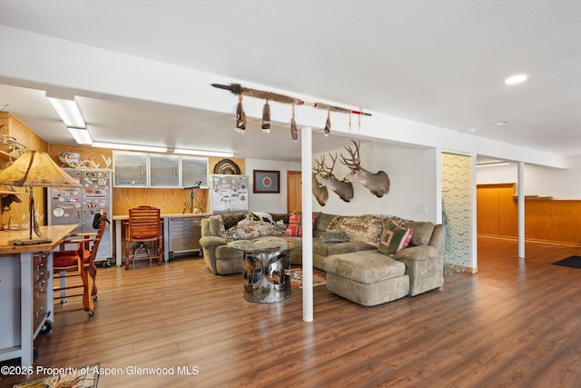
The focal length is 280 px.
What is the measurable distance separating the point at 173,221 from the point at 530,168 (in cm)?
1004

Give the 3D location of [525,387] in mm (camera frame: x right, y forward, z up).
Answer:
(1623, 1913, -1338)

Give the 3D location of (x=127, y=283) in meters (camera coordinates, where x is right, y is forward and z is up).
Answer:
(-2.54, 4.32, -1.39)

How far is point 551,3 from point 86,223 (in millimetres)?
6711

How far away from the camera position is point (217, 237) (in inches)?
198

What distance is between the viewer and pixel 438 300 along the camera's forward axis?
3.56 metres

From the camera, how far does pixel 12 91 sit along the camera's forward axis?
8.84ft

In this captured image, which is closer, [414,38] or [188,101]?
[414,38]

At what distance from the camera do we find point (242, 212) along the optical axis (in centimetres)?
692

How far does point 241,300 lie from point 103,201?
374 cm

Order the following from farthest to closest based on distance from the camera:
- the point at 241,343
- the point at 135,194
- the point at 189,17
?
the point at 135,194
the point at 241,343
the point at 189,17

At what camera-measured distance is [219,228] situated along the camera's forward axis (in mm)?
5324

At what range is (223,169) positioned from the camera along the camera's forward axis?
279 inches

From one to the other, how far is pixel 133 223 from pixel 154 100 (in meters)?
3.85

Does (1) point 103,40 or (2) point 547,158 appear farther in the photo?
(2) point 547,158

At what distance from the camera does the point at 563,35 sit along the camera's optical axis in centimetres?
189

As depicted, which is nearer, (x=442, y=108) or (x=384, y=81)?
(x=384, y=81)

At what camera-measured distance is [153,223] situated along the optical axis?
17.8 feet

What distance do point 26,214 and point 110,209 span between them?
63.9 inches

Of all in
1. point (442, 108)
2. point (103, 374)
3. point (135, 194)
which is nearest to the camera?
point (103, 374)

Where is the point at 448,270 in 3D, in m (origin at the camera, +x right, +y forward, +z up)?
(2.87, 5.02, -1.38)

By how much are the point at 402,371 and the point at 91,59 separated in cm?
325

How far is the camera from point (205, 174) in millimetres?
6605
